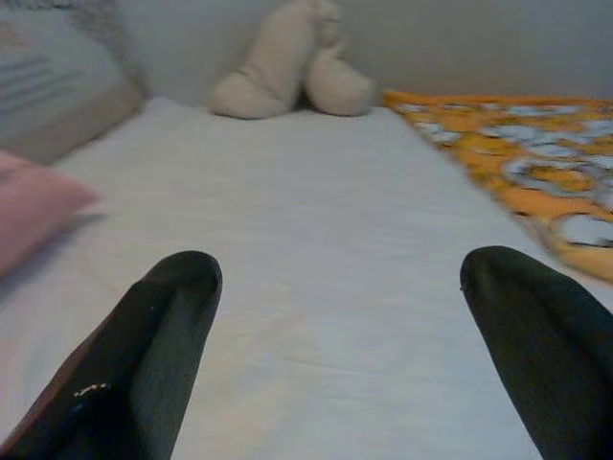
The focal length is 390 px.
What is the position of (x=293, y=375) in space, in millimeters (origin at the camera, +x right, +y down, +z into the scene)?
(-14, 125, 336)

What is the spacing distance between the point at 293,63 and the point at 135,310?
107.4 cm

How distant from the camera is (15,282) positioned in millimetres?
436

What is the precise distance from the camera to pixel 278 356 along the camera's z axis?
0.354m

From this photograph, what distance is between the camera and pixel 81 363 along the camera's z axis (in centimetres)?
6.1

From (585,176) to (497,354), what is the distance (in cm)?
77.8

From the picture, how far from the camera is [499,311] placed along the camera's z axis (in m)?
0.085

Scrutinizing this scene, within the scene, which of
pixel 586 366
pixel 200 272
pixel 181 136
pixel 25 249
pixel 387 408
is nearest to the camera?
pixel 586 366

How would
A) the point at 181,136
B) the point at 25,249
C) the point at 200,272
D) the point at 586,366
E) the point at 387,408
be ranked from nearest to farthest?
the point at 586,366 < the point at 200,272 < the point at 387,408 < the point at 25,249 < the point at 181,136

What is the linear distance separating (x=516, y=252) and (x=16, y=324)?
45.3 centimetres

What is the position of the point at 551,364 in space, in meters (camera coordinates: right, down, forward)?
(0.043, 0.024, 0.068)

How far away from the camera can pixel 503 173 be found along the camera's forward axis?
0.720 metres

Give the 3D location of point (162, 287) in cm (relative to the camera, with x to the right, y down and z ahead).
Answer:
(-2.9, 1.2, 7.7)

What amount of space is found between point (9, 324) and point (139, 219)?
223mm

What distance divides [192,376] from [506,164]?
80.6 cm

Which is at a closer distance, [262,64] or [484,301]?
[484,301]

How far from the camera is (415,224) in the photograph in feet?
1.872

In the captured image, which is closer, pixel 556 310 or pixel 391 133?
pixel 556 310

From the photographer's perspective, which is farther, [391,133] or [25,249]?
[391,133]

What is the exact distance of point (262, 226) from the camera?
1.846 ft

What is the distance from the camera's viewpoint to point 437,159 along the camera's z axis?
2.645ft

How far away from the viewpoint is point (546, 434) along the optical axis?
71mm

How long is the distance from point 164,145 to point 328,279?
0.590m
